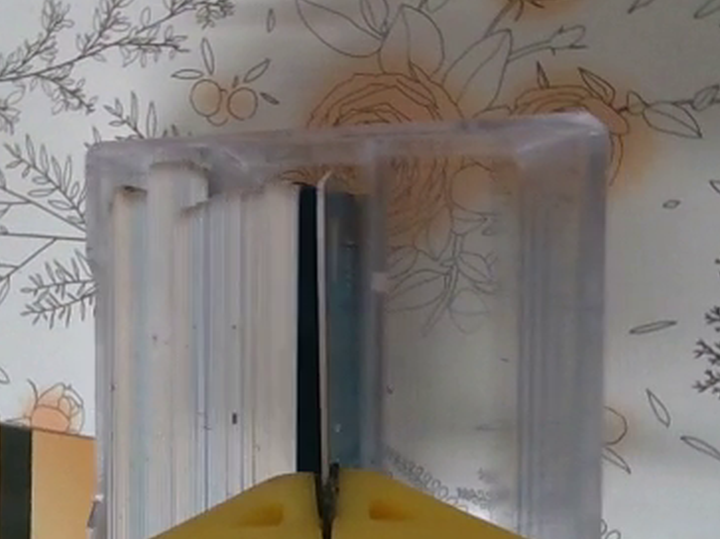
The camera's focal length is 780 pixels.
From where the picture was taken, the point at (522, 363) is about 6.8 in away.
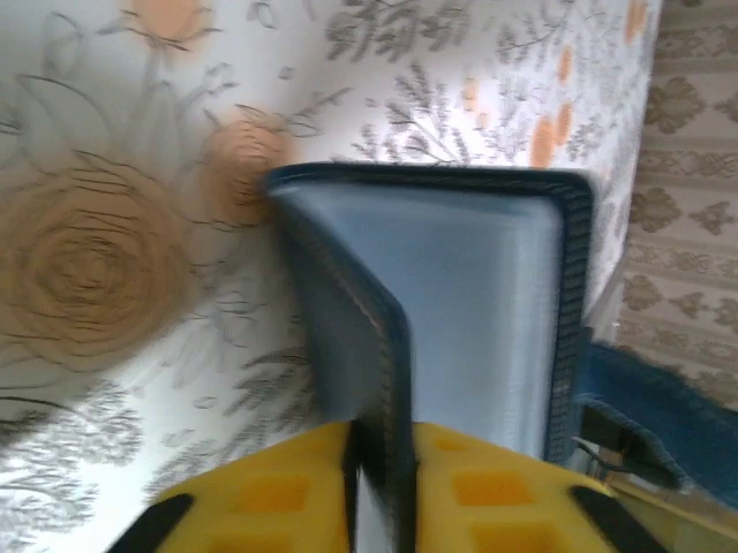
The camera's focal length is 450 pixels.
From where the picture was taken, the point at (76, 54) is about 3.1 in away.
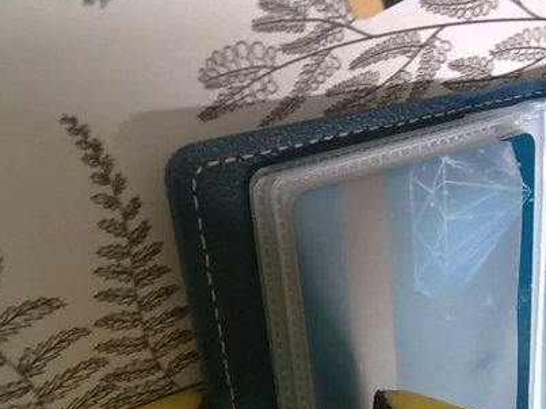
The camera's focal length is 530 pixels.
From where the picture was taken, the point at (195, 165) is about 3.0 in away.
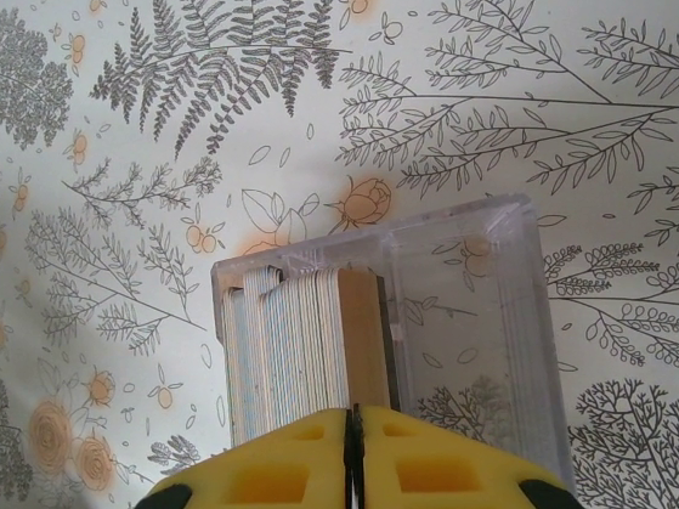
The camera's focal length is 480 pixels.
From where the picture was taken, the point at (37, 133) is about 11.3 in away.
